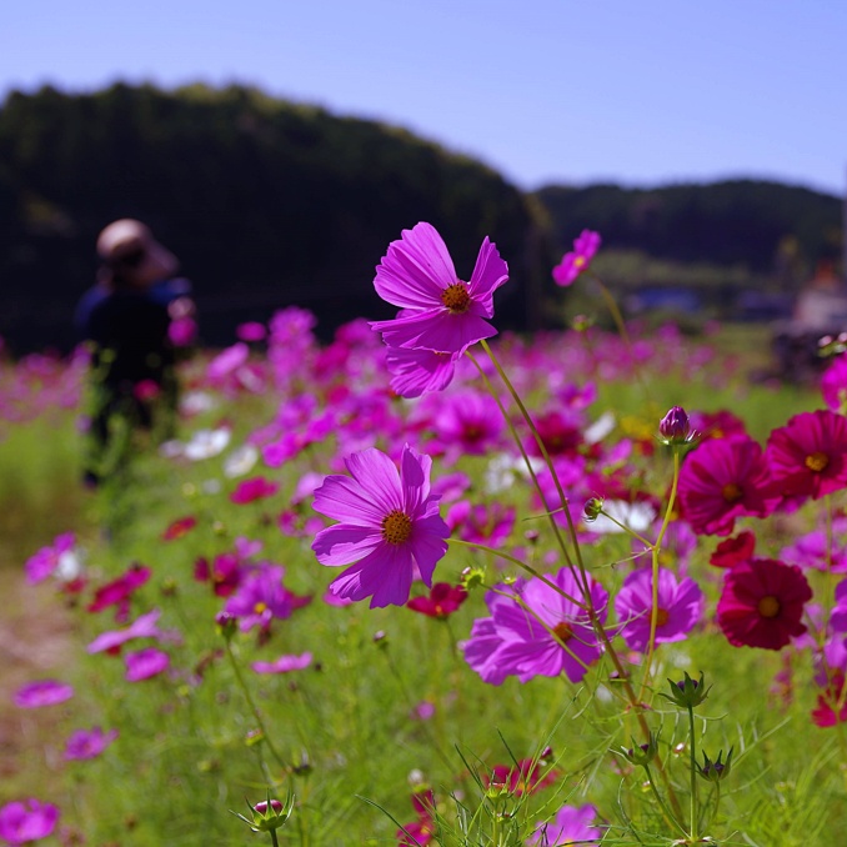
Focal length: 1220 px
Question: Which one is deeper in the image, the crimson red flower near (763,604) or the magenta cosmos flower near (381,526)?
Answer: the crimson red flower

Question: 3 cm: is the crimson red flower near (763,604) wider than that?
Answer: yes

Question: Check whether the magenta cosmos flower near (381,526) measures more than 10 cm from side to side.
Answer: no

